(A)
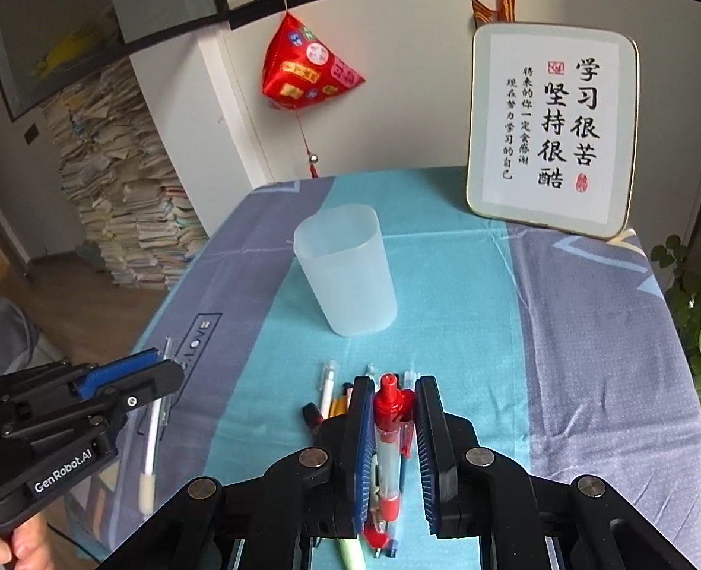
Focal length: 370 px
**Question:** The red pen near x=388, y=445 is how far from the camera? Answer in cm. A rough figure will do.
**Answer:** 12cm

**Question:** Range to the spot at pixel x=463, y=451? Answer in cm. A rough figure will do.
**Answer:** 8cm

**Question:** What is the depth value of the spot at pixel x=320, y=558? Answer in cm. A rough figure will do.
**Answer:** 19cm

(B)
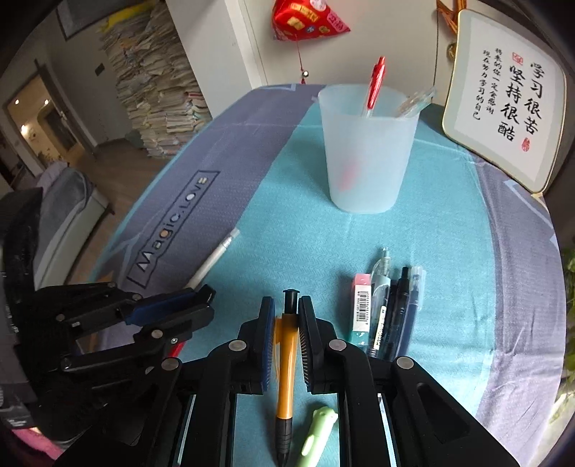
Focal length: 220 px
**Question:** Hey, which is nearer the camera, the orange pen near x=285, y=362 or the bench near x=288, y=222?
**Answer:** the orange pen

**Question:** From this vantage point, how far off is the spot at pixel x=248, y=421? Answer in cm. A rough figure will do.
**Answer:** 12cm

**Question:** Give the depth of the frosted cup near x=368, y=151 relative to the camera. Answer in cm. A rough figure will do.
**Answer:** 13cm

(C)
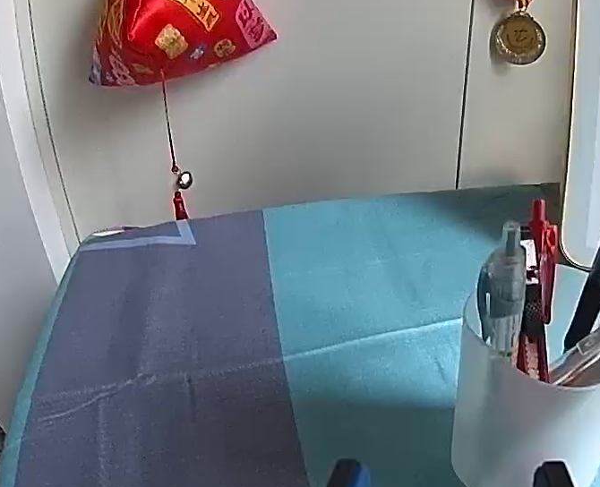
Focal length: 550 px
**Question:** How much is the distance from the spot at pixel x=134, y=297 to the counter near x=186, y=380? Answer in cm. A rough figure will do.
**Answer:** 10cm

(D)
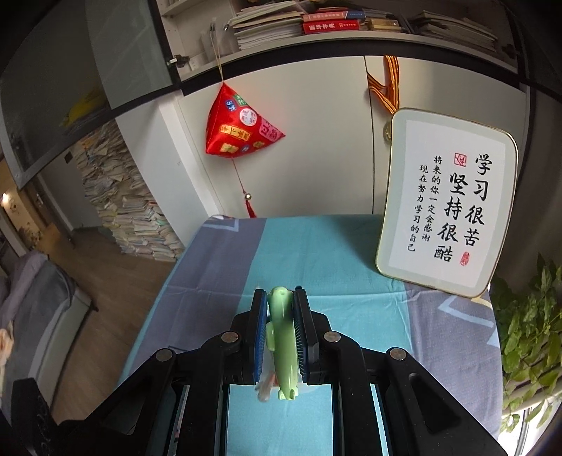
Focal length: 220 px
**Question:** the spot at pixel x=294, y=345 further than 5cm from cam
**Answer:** yes

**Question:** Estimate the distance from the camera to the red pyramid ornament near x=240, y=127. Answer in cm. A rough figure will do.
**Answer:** 43cm

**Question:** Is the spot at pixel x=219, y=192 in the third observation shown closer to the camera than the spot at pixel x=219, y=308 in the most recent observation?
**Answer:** no

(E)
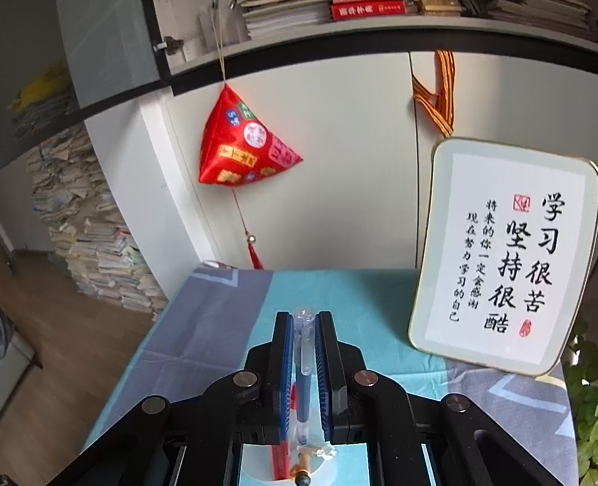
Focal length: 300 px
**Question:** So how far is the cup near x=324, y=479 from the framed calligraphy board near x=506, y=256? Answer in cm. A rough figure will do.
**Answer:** 28cm

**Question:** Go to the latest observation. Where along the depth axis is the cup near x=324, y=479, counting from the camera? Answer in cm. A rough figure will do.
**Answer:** 20cm

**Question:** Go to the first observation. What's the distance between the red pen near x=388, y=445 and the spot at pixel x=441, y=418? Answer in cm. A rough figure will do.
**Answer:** 4cm

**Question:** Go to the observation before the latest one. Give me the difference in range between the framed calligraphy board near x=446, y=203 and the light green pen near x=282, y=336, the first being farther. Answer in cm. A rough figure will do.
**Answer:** 11cm

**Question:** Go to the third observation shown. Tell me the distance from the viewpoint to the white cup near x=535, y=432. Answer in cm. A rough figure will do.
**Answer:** 18cm

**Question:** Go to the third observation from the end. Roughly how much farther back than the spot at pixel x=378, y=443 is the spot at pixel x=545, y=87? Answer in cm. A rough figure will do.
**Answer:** 38cm

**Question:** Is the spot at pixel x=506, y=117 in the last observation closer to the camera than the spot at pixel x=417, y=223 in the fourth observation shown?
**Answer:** no

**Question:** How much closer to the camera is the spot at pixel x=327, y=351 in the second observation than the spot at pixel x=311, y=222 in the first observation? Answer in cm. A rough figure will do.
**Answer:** 24cm

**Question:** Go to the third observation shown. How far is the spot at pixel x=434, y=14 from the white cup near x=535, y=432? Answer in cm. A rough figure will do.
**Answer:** 55cm

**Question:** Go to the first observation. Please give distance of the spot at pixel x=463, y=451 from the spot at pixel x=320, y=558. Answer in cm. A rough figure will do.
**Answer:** 19cm

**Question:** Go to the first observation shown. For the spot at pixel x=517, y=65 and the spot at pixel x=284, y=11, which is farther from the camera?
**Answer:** the spot at pixel x=284, y=11

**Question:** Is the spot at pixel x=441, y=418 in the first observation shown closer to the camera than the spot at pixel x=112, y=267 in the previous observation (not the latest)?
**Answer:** yes

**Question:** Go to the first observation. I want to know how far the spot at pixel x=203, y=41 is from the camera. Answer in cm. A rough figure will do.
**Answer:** 61cm

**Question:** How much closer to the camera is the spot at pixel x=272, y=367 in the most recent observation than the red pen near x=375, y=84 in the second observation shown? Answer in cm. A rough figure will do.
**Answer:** 4cm

